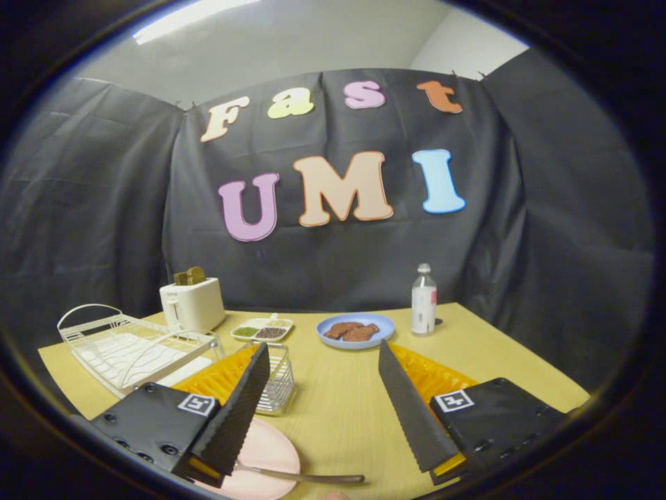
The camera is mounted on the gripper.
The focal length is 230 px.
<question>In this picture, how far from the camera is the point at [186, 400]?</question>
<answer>0.056 meters.</answer>
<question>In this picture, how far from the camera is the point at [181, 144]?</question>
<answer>0.966 meters.</answer>
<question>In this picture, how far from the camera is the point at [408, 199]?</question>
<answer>0.802 meters.</answer>
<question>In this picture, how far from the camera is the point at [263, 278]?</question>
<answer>0.905 meters.</answer>
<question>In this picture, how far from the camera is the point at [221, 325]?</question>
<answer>0.625 meters.</answer>
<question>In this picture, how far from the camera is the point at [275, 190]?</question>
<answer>0.896 meters.</answer>
